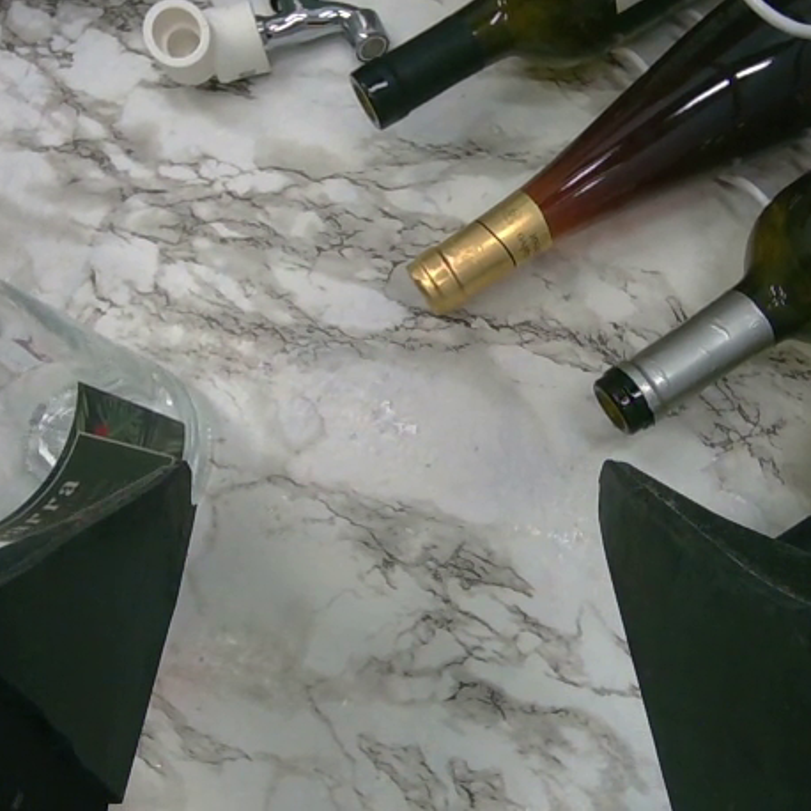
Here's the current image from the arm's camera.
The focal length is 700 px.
- Work out the vector from the gripper's fingertips to the wine bottle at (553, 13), giving x, y, z in cm along the camera axes x forward, y left, z up.
= (16.3, -6.6, 19.1)
